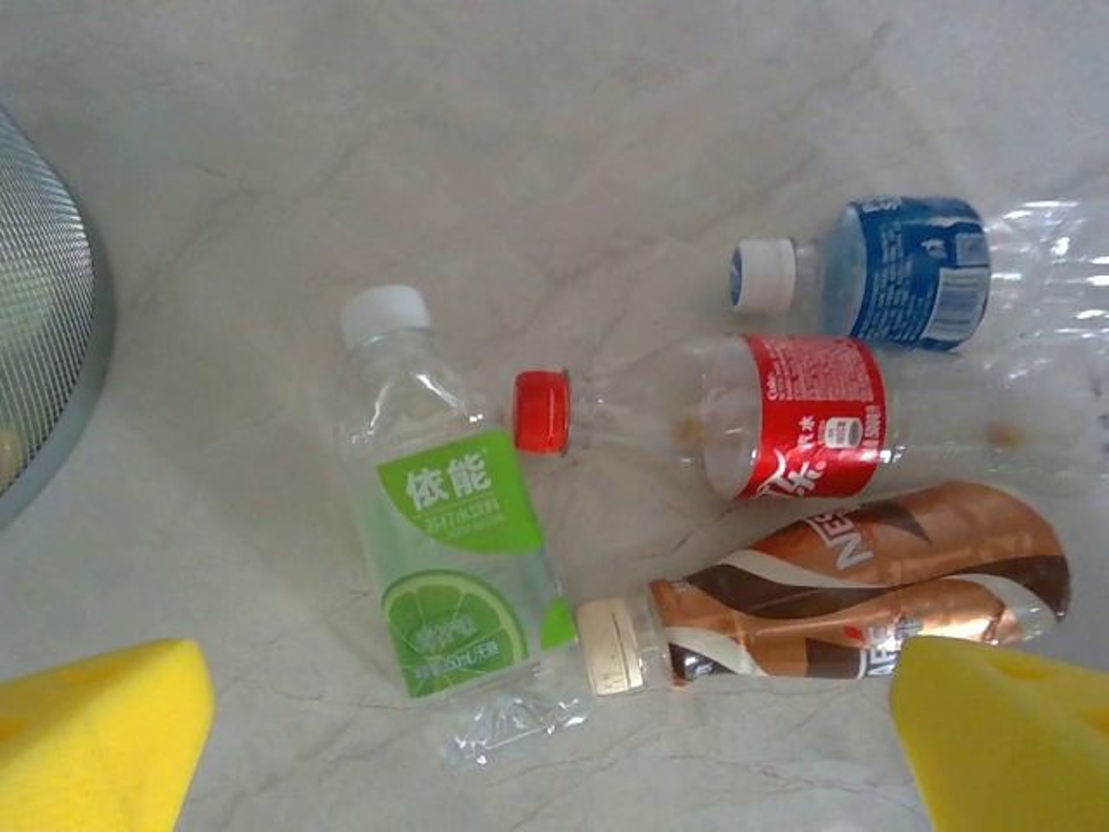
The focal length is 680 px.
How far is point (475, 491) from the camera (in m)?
0.217
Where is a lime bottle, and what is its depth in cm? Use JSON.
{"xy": [475, 611], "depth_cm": 20.7}
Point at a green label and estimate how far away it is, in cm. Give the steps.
Position in the image: (460, 493)
Edges: (411, 522), (523, 486)
Span in the image = sqrt((523 - 411)^2 + (522 - 486)^2) = 118 px
Physical span: about 3.8 cm
Depth = focal length * physical span / span in the image = 680 * 3.8 / 118 = 21.9 cm
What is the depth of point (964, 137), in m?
0.346
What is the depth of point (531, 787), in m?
0.247
